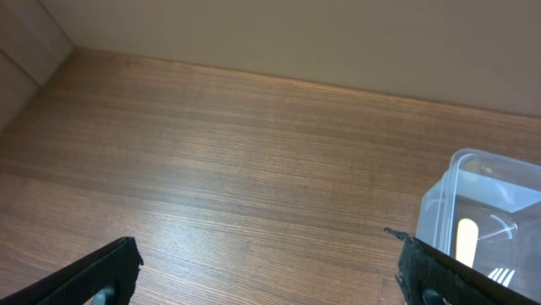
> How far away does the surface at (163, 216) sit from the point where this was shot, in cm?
37.7 cm.
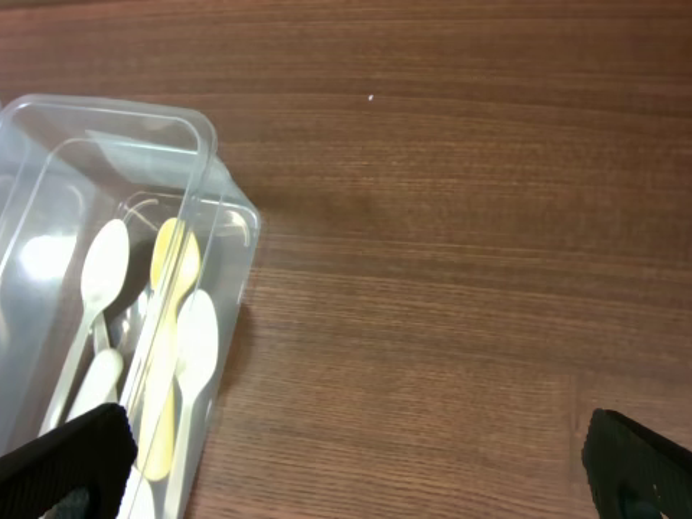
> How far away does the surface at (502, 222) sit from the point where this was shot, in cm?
28.7 cm.
